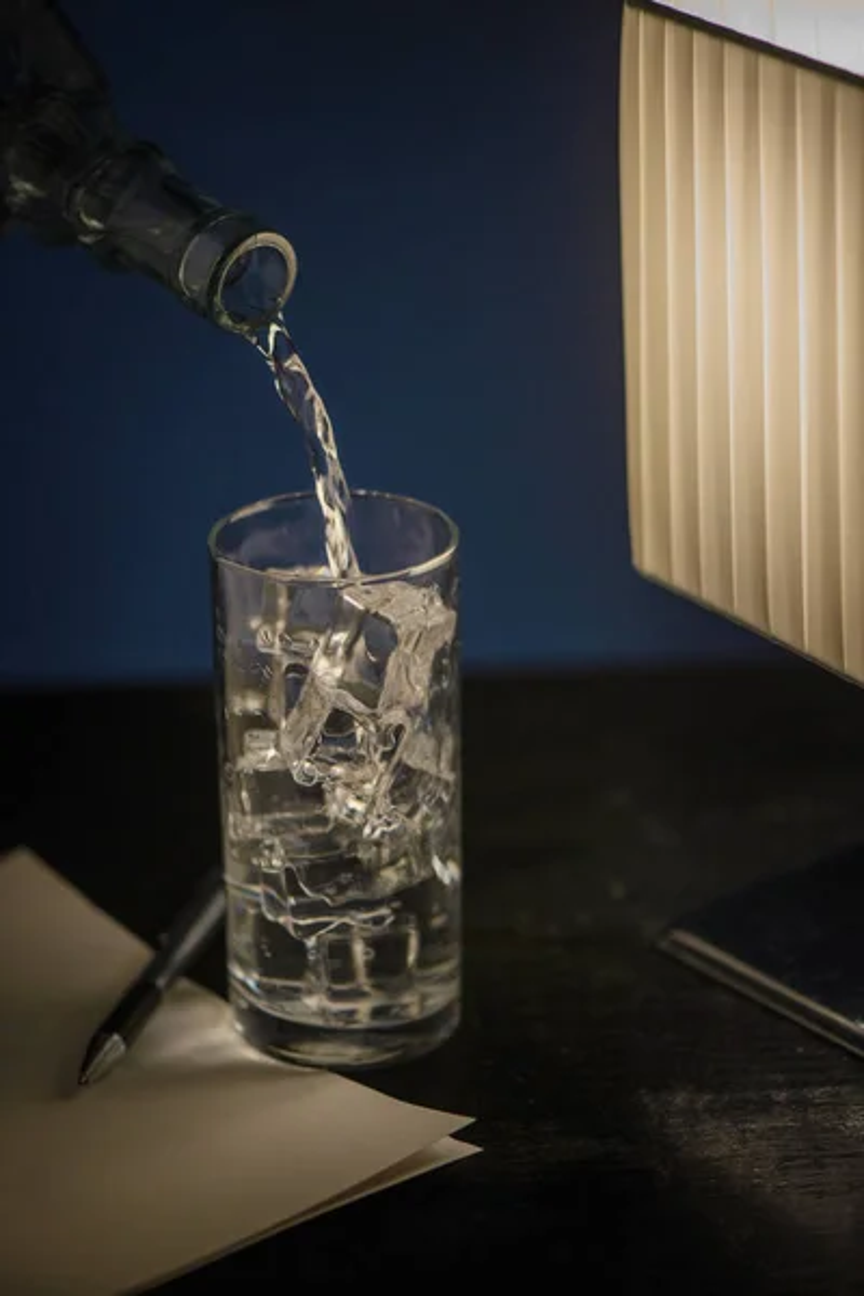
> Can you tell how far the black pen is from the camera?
About 0.890 metres.
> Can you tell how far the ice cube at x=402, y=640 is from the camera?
About 0.842 metres.
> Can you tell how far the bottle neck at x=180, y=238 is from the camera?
About 0.856 metres.
